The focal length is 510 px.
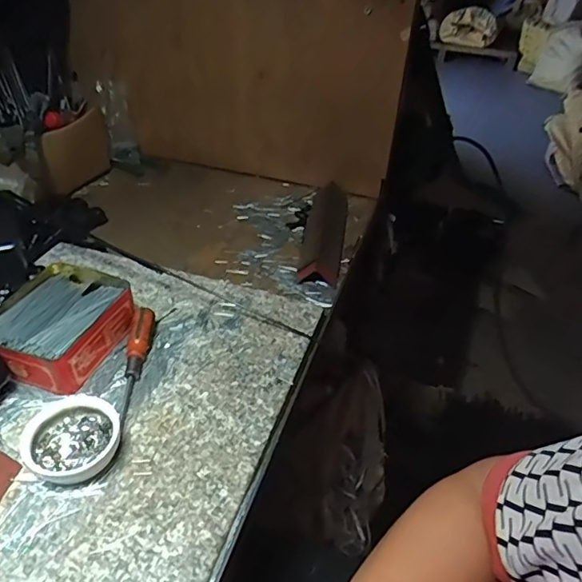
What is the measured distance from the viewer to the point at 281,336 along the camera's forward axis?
0.544 metres

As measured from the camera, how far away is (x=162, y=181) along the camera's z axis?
0.885 m

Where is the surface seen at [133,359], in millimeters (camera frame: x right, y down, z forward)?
(-150, 65, 491)

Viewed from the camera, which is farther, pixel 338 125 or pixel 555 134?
pixel 555 134

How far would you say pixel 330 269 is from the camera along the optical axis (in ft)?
2.176

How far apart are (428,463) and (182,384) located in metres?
1.182

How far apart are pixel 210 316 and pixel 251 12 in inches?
18.21

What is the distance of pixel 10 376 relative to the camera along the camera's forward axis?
478 millimetres

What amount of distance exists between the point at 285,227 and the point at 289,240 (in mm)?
33

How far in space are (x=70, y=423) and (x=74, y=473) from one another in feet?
0.179

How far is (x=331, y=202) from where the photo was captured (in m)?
0.825

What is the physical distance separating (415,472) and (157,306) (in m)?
1.168

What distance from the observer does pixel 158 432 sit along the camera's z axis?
1.463 feet

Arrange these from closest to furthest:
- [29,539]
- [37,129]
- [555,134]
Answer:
[29,539], [37,129], [555,134]

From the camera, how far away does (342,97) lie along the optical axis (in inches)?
30.70

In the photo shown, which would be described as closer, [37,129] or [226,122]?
[37,129]

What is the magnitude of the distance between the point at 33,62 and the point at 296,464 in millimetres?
790

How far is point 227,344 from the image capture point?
1.745ft

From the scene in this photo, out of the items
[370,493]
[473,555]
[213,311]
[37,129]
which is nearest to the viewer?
[473,555]

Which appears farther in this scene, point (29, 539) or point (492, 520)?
point (29, 539)

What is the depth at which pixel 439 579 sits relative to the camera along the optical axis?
0.984ft

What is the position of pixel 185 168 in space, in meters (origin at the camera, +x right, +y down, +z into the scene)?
(-0.186, -0.217, 0.910)

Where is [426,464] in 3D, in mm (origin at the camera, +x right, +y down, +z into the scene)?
(390, 501, 1483)
